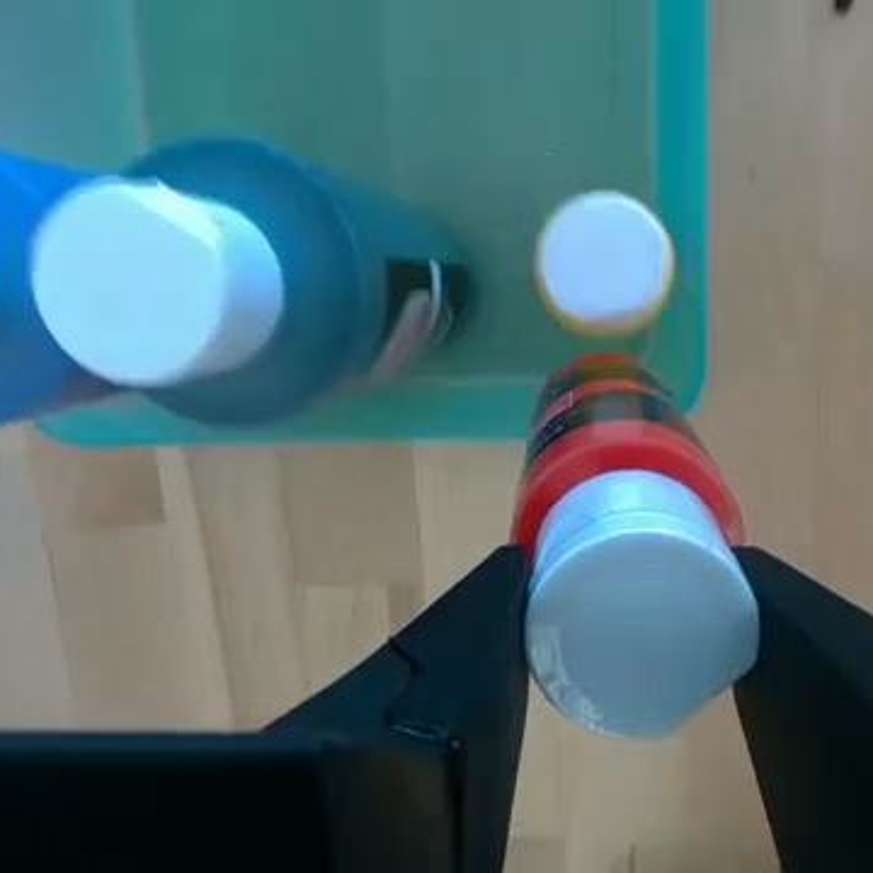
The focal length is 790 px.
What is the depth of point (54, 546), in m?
0.287
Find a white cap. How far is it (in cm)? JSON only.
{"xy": [161, 294], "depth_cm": 10.5}
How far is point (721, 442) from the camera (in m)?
0.271
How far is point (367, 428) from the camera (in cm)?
27.5
